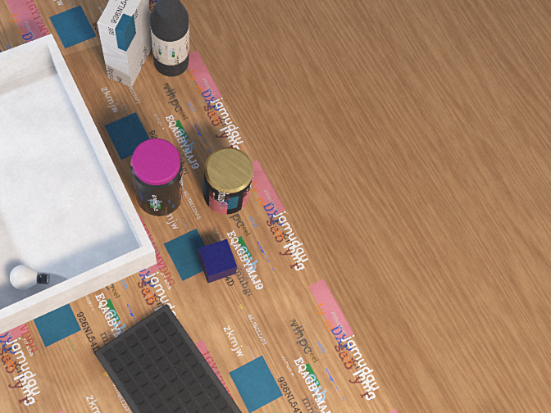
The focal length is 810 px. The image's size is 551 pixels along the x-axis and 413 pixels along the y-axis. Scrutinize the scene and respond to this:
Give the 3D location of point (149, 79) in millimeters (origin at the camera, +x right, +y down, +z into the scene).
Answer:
(-213, -215, 1368)

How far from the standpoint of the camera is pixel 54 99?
4.383 feet

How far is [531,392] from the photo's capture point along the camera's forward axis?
1915 mm

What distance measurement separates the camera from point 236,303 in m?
1.258

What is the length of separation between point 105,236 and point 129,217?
0.264 feet

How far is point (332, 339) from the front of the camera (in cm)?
125.4

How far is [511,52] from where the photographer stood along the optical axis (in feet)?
7.276

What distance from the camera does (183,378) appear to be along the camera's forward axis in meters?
1.196

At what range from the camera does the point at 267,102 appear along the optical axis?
6.871 feet

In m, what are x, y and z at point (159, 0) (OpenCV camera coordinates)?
(-0.172, -0.306, 1.197)

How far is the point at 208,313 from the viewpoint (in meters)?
1.248

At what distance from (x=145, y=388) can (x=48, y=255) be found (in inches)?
10.15

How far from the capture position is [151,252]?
1.198m

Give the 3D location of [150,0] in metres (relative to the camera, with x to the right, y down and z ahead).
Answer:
(-0.220, -0.363, 1.419)

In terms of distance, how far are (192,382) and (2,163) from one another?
0.464 m
